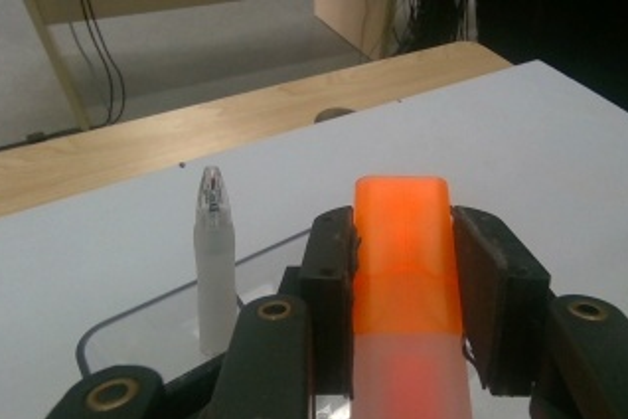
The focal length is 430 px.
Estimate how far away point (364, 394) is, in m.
0.075
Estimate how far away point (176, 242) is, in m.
0.266
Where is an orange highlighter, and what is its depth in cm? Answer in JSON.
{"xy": [405, 297], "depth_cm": 8.4}
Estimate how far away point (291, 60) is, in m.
1.847
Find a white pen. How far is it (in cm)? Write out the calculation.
Pixel: (214, 261)
Opposite edges: (196, 262), (234, 260)
Size in the image = sqrt((234 - 196)^2 + (262 - 260)^2) = 38 px
Actual size: about 1.0 cm
Depth = focal length * actual size / size in the image = 430 * 1.0 / 38 = 11.3 cm
